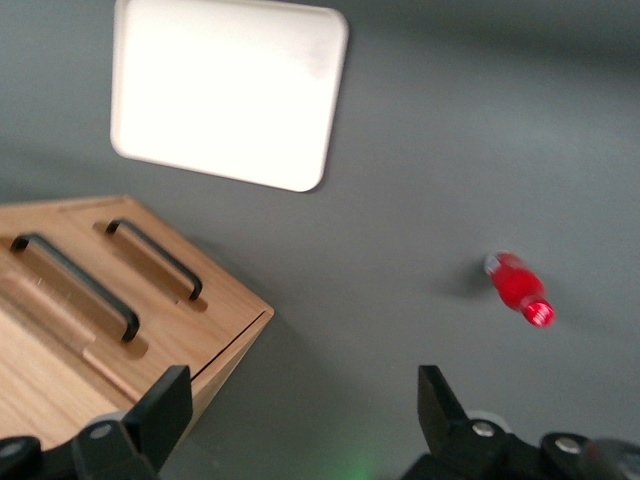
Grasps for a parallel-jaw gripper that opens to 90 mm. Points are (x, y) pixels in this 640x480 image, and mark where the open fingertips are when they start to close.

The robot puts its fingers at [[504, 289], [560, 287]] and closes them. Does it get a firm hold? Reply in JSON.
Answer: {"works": false, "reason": "slips"}

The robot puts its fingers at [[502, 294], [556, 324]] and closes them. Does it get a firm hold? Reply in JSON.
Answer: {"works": true}

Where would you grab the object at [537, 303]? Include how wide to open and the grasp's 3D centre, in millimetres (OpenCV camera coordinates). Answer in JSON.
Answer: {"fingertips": [[507, 309], [554, 295]], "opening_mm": 52, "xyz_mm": [233, 71, 434]}

